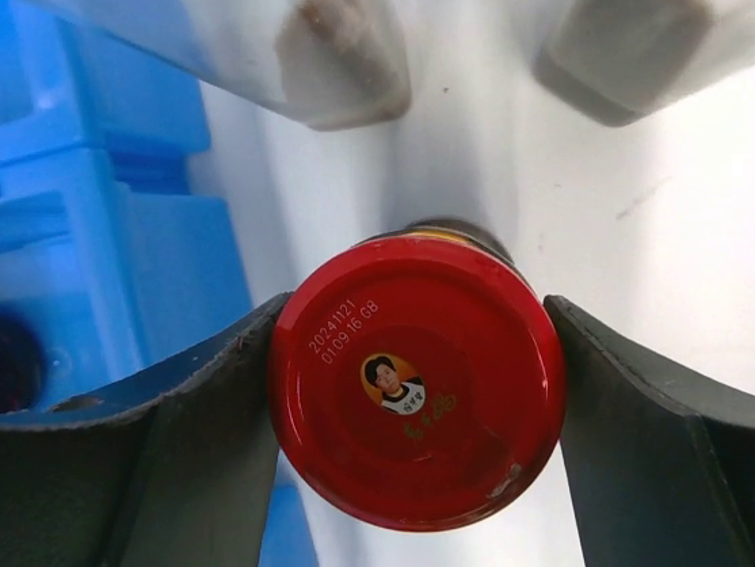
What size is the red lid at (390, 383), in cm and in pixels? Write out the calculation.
True size: about 6.2 cm
Endpoints: (269, 383), (563, 383)
Size in the image = 563 - 269 = 294 px
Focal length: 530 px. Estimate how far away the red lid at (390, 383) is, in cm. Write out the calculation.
Depth = focal length * true size / size in the image = 530 * 6.2 / 294 = 11.2 cm
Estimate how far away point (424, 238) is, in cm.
11.2
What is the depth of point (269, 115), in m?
0.26
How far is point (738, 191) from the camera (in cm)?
24.5
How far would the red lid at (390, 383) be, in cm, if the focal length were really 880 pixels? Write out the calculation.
Depth = focal length * true size / size in the image = 880 * 6.2 / 294 = 18.6 cm
